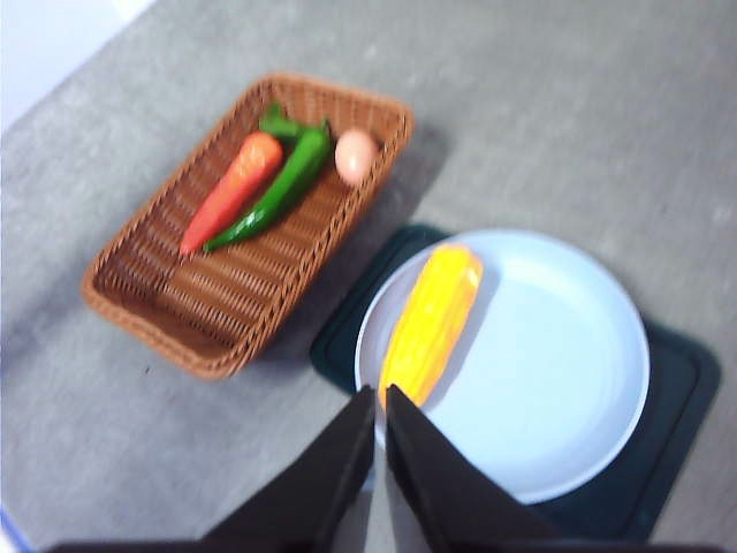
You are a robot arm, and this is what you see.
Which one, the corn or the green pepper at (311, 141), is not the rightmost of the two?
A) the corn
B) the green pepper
B)

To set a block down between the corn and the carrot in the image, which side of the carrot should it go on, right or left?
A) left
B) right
B)

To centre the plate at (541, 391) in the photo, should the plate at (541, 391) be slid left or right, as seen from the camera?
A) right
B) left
B)

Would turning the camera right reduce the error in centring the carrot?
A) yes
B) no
B)

